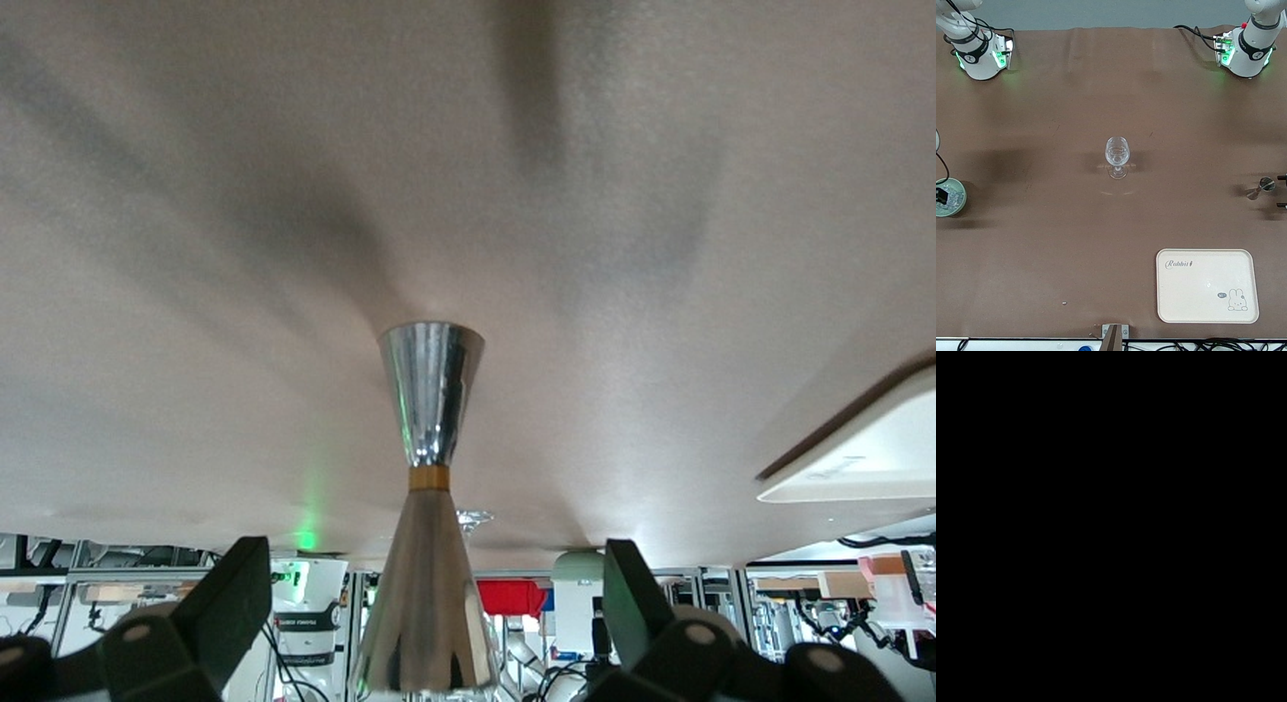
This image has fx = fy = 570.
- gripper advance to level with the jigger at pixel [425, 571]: 6 millimetres
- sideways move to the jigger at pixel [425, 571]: left by 4 millimetres
